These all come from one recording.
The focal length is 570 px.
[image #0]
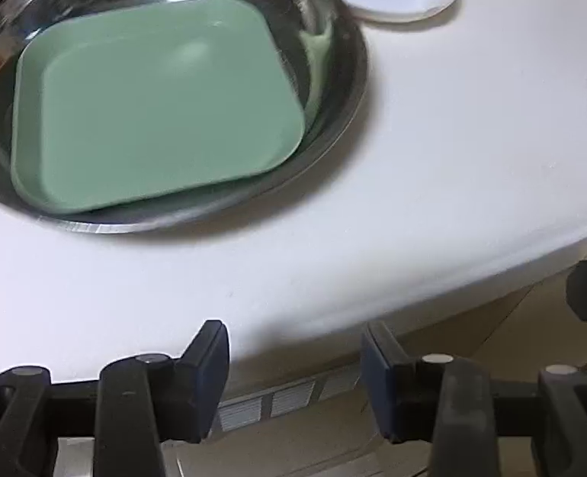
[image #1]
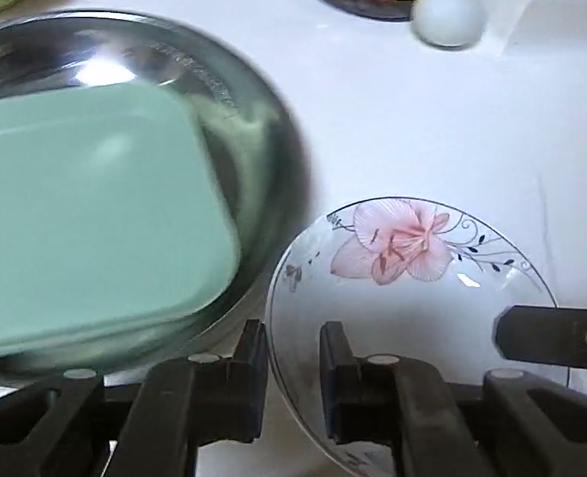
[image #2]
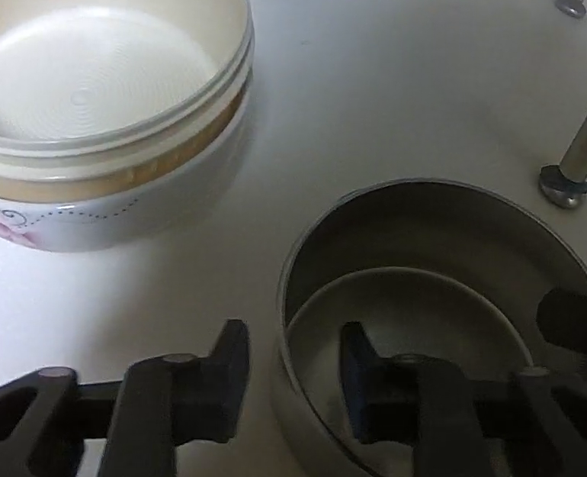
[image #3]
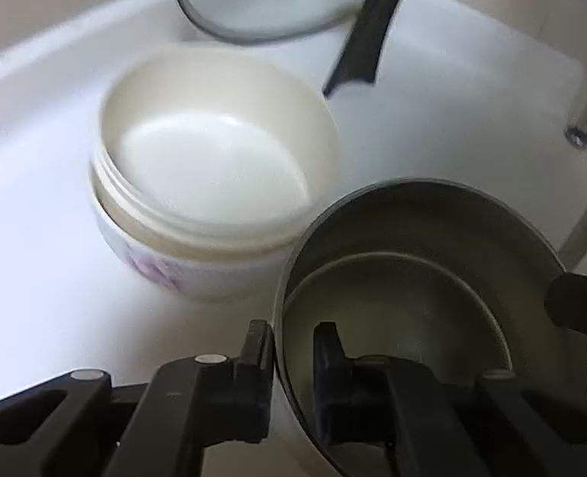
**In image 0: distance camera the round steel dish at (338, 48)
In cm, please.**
I'd estimate 26.9 cm.

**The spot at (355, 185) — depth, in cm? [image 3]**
I'd say 39.6 cm.

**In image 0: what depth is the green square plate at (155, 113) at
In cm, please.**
It's roughly 27.7 cm from the lens.

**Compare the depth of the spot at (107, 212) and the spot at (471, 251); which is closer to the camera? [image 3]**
The spot at (471, 251) is in front.

